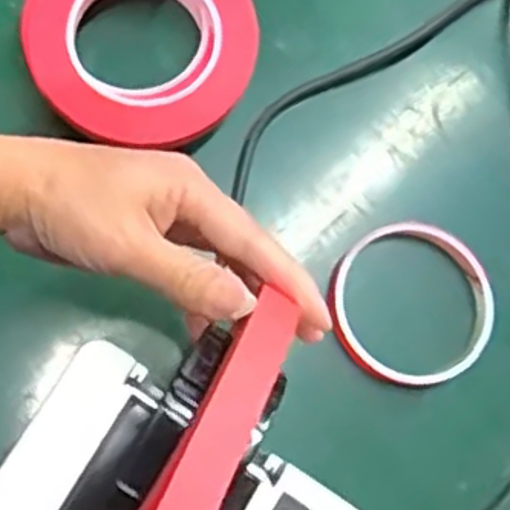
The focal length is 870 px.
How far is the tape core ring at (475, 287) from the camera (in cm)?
46.8
